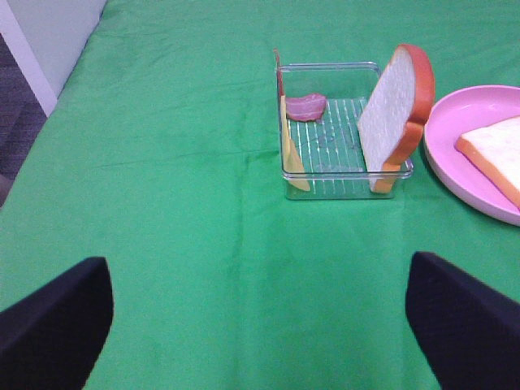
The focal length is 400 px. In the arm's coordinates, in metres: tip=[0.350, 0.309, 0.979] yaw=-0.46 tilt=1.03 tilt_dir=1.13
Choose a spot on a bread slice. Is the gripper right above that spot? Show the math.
Bread slice: at (396, 113)
Spot straight below the gripper: below the image
Gap right in the image ≈ 0.135 m
Gap up in the image ≈ 0.245 m
Image right, in the arm's axes = (cos(yaw), sin(yaw)) = (cos(-0.46), sin(-0.46)) = (0.896, -0.444)
Image up, in the arm's axes = (-sin(yaw), cos(yaw)) = (0.444, 0.896)
Move = gap right · image right + gap up · image up = 0.135 · (0.896, -0.444) + 0.245 · (0.444, 0.896) = (0.230, 0.160) m
Target = tip + move = (0.350, 0.309) + (0.230, 0.160) = (0.580, 0.469) m
Length of the move = √(0.230² + 0.160²) = 0.280 m
Lined up (within 0.02 m)? 0.280 ≥ 0.02, so no
